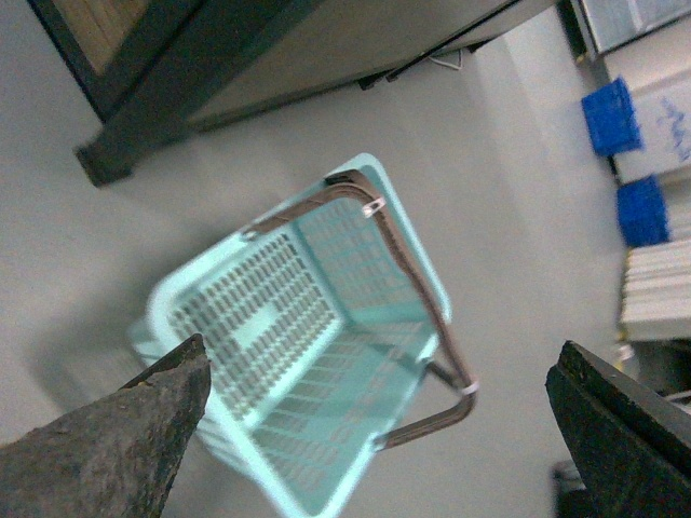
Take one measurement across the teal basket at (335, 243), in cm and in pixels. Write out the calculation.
Real size ~ 29.5 cm
Edges: (240, 229), (384, 448)
Size in the image = sqrt((384 - 240)**2 + (448 - 229)**2) = 262 px
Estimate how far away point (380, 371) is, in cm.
60.0
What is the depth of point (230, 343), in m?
0.60
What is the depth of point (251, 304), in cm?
63.6
